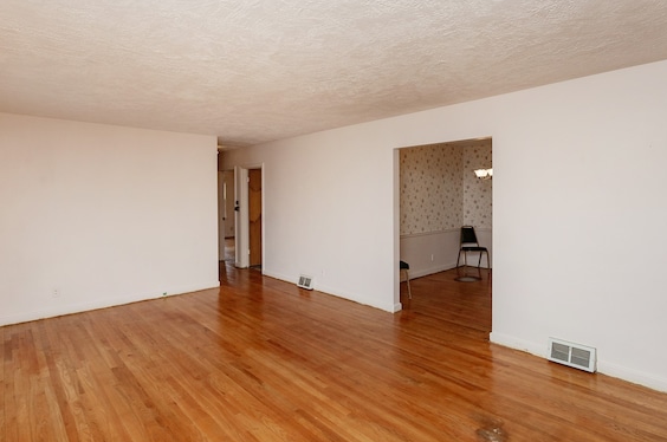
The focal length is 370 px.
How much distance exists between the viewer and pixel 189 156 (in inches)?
220

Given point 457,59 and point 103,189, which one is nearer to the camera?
point 457,59

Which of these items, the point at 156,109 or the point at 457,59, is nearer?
the point at 457,59

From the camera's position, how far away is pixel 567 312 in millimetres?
3330

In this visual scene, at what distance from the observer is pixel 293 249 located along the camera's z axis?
20.4ft

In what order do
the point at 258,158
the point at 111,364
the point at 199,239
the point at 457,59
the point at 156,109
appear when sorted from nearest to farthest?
the point at 457,59
the point at 111,364
the point at 156,109
the point at 199,239
the point at 258,158

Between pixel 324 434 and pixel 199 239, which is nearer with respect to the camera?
pixel 324 434

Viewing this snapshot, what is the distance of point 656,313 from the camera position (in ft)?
9.47

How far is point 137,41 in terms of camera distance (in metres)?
2.25

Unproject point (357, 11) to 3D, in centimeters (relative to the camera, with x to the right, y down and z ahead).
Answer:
(13, -110, 193)

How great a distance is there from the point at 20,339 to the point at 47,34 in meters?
3.24

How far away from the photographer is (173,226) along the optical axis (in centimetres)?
546

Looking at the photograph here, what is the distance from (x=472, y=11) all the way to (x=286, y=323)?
3.52 meters

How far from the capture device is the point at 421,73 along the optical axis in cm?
295

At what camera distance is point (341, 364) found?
3274 mm

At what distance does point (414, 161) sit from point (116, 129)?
181 inches

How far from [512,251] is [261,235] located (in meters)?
4.62

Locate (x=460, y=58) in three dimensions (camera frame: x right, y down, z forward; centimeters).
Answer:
(90, -115, 264)

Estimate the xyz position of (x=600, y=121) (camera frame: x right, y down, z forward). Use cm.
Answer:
(216, -81, 307)

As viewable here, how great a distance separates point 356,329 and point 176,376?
6.24 feet

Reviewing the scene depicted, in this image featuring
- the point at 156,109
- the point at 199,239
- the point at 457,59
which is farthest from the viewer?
the point at 199,239

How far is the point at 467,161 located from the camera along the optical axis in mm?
7582

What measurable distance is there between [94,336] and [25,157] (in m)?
2.27
